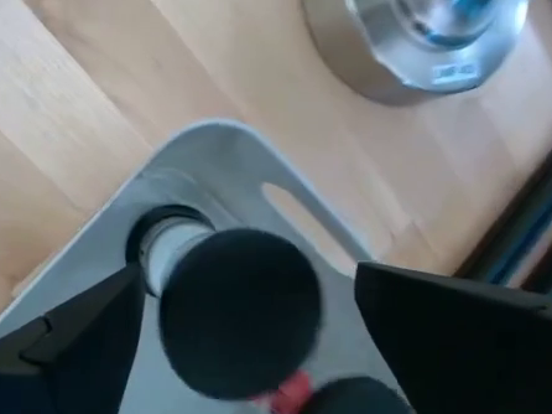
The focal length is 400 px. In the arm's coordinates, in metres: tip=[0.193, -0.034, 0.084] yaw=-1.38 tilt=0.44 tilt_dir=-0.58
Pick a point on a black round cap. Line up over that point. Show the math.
Black round cap: pixel (239, 309)
Going straight down, the gripper lands at: (257, 283)
Error right in the picture ≈ -0.006 m
Error up in the picture ≈ -0.006 m
Picture right, in the arm's axes = (cos(yaw), sin(yaw)) = (cos(-1.38), sin(-1.38)) = (0.190, -0.982)
Picture up, in the arm's axes = (-sin(yaw), cos(yaw)) = (0.982, 0.190)
Move = error right × picture right + error up × picture up = -0.006 × (0.190, -0.982) + (-0.006) × (0.982, 0.190) = (-0.007, 0.005) m
New position = tip + move = (0.193, -0.034) + (-0.007, 0.005) = (0.186, -0.029) m
Length of the move = √((-0.007)² + 0.005²) = 0.009 m
Lined up to begin with (within 0.02 m)? 0.009 < 0.02, so yes
